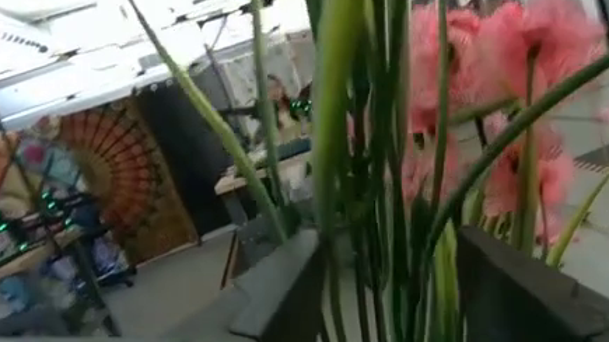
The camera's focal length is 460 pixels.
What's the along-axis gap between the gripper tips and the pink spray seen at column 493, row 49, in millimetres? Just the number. 41
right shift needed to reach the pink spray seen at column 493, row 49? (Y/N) Y
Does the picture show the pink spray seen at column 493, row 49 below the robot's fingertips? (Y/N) N
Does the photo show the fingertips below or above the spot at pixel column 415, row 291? above
